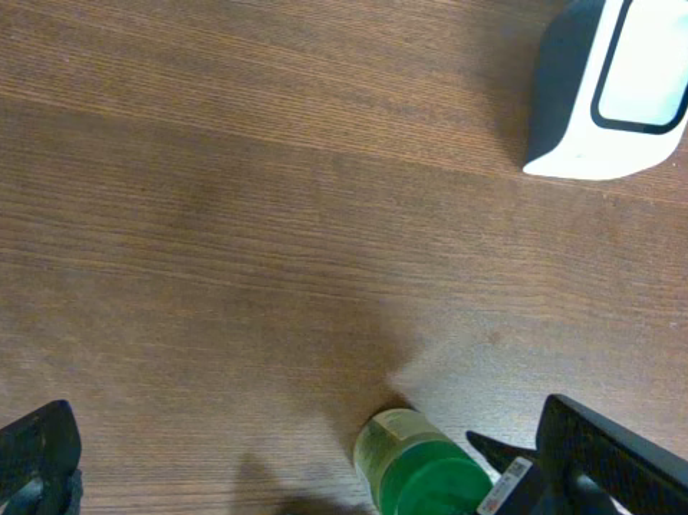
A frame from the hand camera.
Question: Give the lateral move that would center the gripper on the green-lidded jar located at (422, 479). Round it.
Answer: right by 0.06 m

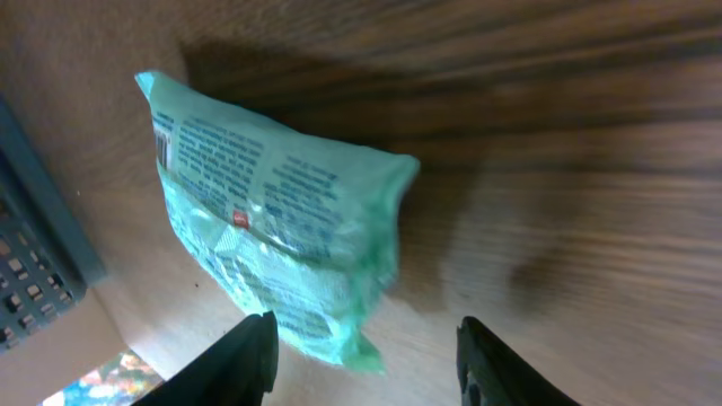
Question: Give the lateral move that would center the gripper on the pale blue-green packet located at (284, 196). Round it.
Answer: left by 0.02 m

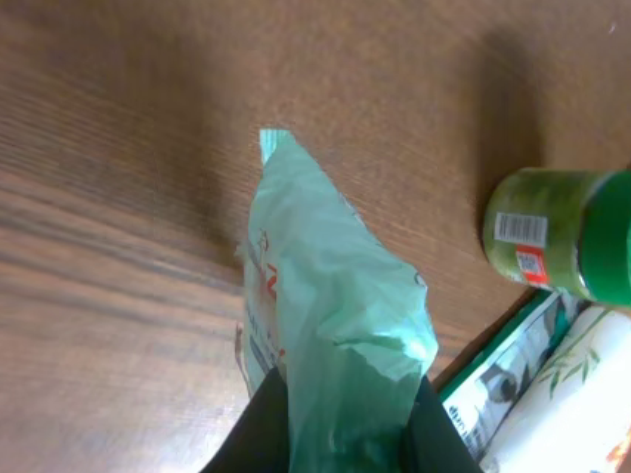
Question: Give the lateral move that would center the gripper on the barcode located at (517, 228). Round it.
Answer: right by 0.09 m

